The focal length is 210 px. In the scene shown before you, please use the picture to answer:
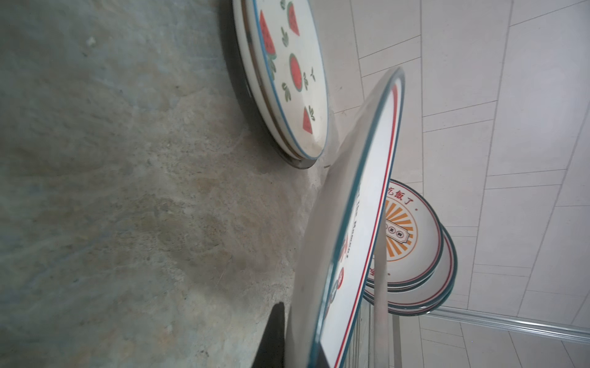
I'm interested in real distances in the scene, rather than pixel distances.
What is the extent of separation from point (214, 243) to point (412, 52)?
53.8cm

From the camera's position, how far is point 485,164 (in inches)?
19.88

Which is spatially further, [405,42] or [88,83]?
[405,42]

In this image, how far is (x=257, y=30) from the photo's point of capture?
0.151 metres

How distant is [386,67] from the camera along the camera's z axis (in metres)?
0.471

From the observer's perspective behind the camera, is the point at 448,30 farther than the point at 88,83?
Yes

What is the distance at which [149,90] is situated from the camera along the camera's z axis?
0.130 metres

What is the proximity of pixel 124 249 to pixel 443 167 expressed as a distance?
2.217 feet

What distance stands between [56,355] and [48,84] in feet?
0.366

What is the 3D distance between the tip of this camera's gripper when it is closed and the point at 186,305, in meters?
0.085

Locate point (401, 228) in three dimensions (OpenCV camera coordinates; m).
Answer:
(0.189, 0.049, 0.334)

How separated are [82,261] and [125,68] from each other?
101 millimetres

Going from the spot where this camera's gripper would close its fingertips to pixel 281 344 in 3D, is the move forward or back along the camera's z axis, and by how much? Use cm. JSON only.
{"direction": "back", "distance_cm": 2.7}

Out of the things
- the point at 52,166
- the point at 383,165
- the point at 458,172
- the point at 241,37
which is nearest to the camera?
the point at 52,166

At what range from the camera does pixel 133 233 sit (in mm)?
117

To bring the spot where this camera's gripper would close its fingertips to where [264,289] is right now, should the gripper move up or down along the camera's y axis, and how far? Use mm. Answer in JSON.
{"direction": "down", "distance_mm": 42}

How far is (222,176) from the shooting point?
0.586ft

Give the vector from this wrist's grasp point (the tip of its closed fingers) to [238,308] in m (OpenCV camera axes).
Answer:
(-0.041, 0.044, 0.091)

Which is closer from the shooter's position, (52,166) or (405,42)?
(52,166)

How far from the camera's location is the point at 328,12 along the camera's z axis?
1.482 feet

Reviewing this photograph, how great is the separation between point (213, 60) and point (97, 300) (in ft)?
0.585

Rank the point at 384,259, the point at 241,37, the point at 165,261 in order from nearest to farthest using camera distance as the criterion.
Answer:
the point at 165,261 → the point at 241,37 → the point at 384,259

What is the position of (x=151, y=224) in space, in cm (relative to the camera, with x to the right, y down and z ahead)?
(-8.2, 1.6, 12.6)

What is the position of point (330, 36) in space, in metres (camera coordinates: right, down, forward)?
(0.105, -0.345, 0.474)

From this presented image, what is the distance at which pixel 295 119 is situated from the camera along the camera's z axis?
0.242m

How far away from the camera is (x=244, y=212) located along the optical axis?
20.0 cm

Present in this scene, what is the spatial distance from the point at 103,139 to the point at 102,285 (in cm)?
7.0
